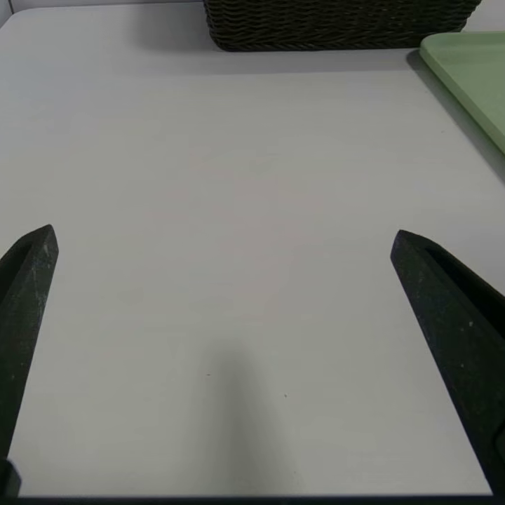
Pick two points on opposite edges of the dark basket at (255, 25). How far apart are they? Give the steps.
Actual size: about 23.5 cm
Edge pixels: (208, 25), (463, 25)
Apparent size = 463 - 208 = 255 px
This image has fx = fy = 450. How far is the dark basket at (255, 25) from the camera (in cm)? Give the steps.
Distance from the camera = focal length * actual size / apparent size = 450 * 23.5 / 255 = 41.5 cm
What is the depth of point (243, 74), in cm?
40.0
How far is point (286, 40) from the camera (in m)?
0.424
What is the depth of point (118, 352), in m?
0.203
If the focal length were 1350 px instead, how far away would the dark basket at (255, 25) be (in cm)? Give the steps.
Distance from the camera = focal length * actual size / apparent size = 1350 * 23.5 / 255 = 124.4 cm
